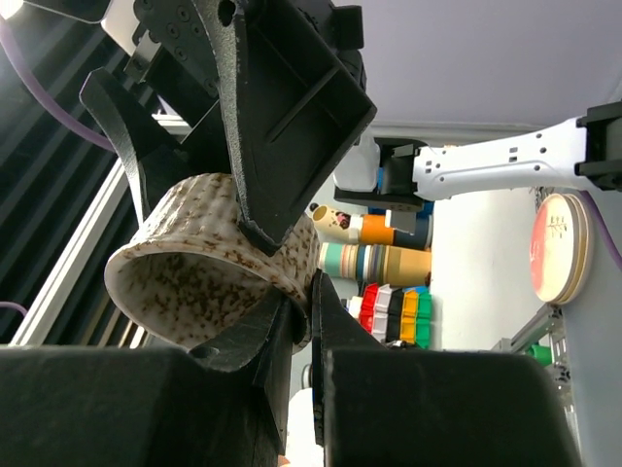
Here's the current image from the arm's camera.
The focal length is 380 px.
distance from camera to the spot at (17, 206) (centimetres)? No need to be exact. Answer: 203 centimetres
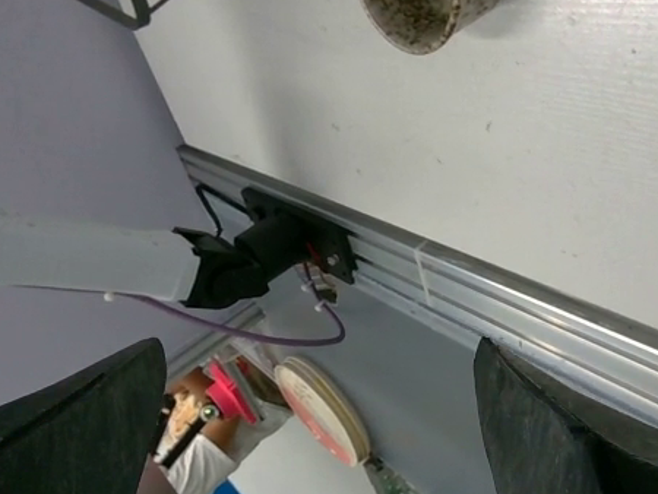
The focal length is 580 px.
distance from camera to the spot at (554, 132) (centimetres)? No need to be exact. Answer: 31 centimetres
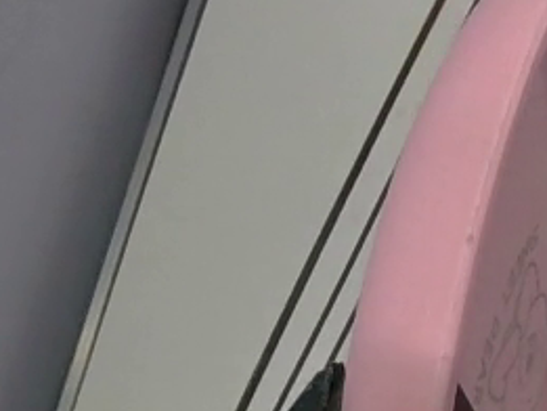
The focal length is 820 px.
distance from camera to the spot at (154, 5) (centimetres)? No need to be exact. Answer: 67 centimetres
